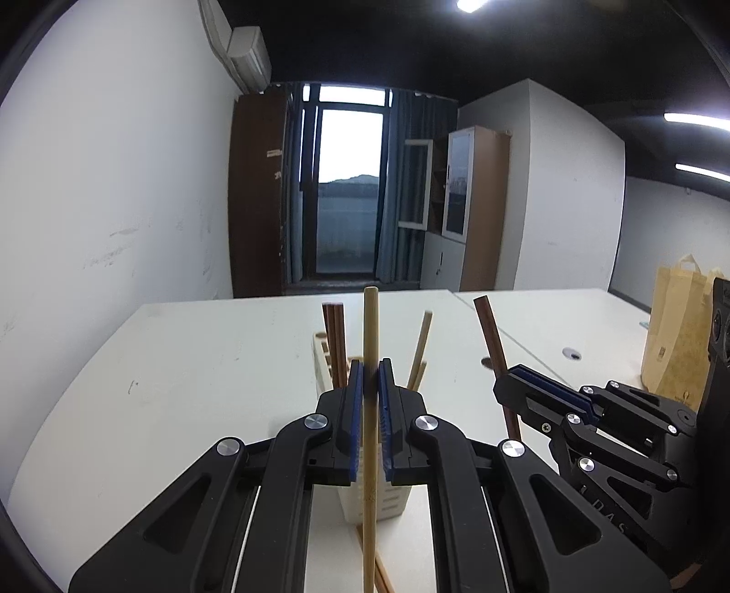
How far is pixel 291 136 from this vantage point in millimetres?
2445

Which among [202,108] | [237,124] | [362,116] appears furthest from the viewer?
[362,116]

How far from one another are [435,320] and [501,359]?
25.16 inches

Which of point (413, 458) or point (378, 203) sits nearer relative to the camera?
point (413, 458)

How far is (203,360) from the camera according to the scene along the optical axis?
521mm

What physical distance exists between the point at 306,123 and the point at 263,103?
1.071 meters

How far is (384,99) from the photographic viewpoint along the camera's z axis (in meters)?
2.588

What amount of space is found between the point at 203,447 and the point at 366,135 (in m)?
3.211

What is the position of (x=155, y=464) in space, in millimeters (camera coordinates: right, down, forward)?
(-311, 234, 266)

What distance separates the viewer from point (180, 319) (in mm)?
675

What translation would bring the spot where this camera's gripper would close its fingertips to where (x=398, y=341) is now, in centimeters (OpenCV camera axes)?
(6.8, 5.6, 52.1)

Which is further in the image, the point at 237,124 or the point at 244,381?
the point at 237,124

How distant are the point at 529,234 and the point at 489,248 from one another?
388 millimetres

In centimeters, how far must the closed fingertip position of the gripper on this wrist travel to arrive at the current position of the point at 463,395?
41.6

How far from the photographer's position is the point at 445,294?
3.176 feet

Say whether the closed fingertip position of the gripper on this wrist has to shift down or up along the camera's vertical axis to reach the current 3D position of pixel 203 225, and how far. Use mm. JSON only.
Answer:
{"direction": "up", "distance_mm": 497}

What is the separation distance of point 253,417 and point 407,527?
0.951ft

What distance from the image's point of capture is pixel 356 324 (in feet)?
2.358

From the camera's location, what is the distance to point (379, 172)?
292.4 centimetres

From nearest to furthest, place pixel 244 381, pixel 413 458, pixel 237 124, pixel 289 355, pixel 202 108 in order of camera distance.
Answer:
1. pixel 413 458
2. pixel 244 381
3. pixel 289 355
4. pixel 202 108
5. pixel 237 124

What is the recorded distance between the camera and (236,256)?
79.77 inches

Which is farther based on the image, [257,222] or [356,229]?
[356,229]

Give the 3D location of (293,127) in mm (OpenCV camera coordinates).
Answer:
(-802, -1860, 2462)

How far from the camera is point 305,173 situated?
109.54 inches

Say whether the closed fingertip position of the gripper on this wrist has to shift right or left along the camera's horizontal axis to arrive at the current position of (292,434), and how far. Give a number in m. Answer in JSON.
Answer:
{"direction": "left", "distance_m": 0.021}

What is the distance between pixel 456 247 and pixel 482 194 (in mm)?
520

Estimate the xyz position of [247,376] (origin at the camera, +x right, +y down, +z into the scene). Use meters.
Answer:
(-0.237, 0.142, 0.495)
